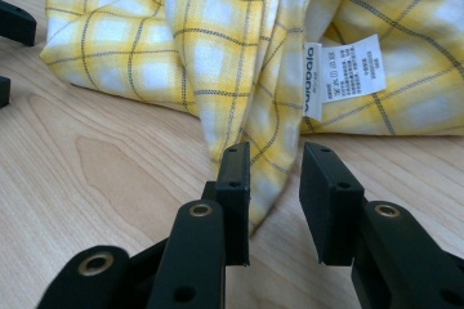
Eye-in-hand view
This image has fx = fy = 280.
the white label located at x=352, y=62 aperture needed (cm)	2.6
